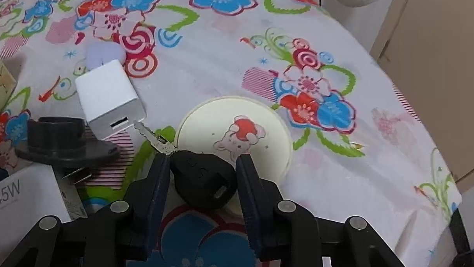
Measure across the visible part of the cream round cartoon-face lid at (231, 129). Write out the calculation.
Physical size ≈ 7.2 cm
Edge pixels: (188, 114), (291, 151)
Size in pixels = sqrt((291 - 188)^2 + (151 - 114)^2) = 109 px
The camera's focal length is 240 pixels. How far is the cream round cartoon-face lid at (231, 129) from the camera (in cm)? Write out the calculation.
Depth = focal length * physical size / size in pixels = 240 * 7.2 / 109 = 15.9 cm
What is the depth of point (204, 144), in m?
0.14
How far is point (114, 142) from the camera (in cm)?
15.6
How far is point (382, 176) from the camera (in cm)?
12.7
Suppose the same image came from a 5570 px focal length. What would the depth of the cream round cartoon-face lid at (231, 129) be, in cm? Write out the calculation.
Depth = focal length * physical size / size in pixels = 5570 * 7.2 / 109 = 367.9 cm
